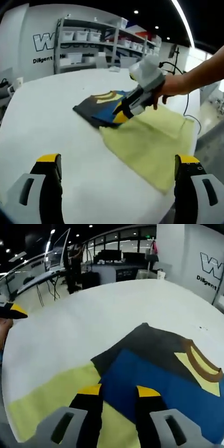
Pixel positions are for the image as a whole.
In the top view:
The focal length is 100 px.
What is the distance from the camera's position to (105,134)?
0.839 ft

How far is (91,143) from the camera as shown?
0.770 feet

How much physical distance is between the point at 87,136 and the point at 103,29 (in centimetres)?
335.0

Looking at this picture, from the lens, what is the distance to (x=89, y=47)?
7.938ft

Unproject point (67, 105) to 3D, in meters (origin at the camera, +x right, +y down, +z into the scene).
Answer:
(-0.182, -0.025, 0.371)

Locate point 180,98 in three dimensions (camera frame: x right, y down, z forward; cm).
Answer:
(50.3, -10.2, 59.7)

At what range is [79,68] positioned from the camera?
2.45 m

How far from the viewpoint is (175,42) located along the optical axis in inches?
147.25

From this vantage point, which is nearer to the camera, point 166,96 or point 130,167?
point 130,167

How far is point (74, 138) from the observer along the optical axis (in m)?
0.24

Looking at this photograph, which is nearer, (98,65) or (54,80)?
(54,80)

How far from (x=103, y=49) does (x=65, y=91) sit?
294.8 centimetres

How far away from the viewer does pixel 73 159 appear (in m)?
0.19

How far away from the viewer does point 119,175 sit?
0.17m

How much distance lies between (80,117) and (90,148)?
12.8 centimetres

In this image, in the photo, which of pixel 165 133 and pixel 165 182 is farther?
pixel 165 133

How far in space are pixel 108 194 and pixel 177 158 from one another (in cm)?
13.4
